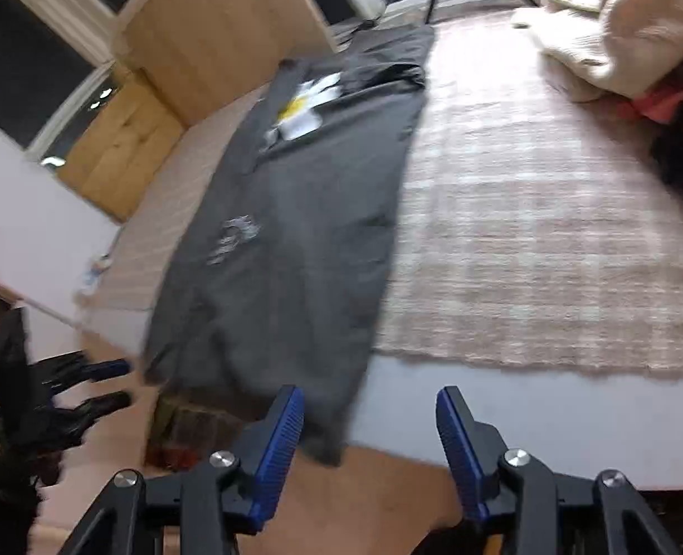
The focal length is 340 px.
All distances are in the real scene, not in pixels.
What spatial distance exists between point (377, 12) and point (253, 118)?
37.2 centimetres

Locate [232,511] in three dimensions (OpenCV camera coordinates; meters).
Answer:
(-0.026, 0.052, 0.062)

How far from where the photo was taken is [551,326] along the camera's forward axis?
19.4 centimetres

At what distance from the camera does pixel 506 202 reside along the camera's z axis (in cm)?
25.6

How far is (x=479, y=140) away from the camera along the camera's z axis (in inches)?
11.75

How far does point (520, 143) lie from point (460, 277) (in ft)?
0.488

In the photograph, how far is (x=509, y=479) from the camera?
64mm

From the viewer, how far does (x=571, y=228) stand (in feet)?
0.705

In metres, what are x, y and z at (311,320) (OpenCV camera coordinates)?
(-0.026, 0.037, 0.297)

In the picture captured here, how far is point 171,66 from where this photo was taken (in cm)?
70.9

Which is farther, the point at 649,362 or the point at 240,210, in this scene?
the point at 240,210

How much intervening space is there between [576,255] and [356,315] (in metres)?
0.178

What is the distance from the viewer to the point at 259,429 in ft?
0.300

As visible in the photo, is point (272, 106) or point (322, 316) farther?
point (272, 106)

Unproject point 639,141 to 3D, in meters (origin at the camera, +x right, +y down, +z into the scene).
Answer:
(0.260, -0.131, 0.203)

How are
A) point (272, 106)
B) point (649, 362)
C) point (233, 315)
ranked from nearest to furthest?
point (649, 362) < point (233, 315) < point (272, 106)

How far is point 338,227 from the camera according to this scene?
1.081ft

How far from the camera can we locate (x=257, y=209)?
0.422 metres

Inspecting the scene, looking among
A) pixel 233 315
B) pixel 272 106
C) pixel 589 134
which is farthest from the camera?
pixel 272 106

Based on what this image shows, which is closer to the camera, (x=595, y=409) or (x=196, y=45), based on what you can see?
(x=595, y=409)

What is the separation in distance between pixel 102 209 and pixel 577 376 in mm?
1018

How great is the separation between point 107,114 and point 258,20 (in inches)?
19.45

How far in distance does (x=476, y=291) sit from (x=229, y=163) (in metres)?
0.474
